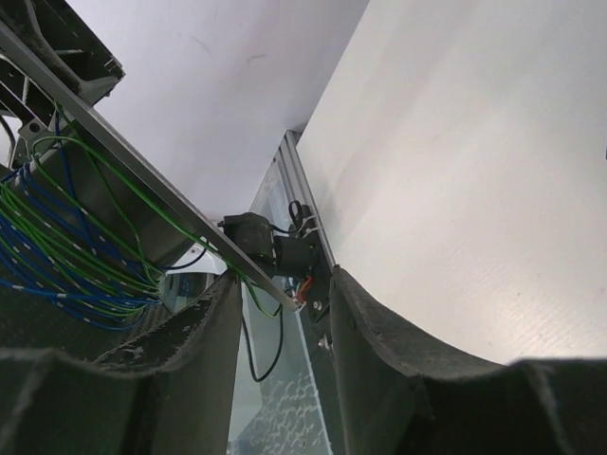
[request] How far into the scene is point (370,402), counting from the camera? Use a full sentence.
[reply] The distance between the lens and point (370,402) is 3 inches.
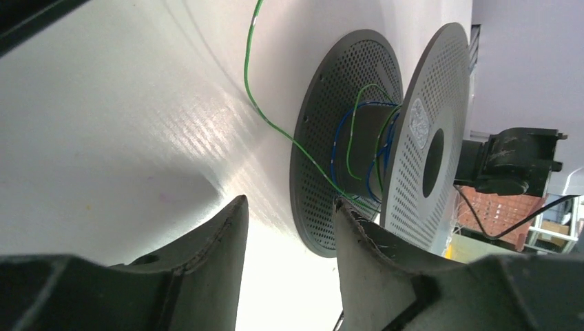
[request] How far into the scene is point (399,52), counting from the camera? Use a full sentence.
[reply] The distance between the lens and point (399,52) is 12 inches.
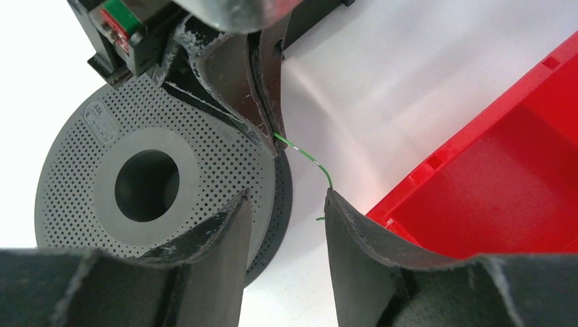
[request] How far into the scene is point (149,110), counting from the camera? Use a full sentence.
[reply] The distance between the lens and point (149,110) is 9 inches.
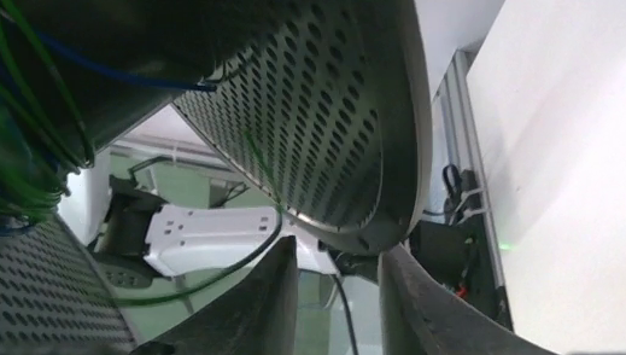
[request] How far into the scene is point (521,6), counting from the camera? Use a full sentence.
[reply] The distance between the lens and point (521,6) is 21 inches.
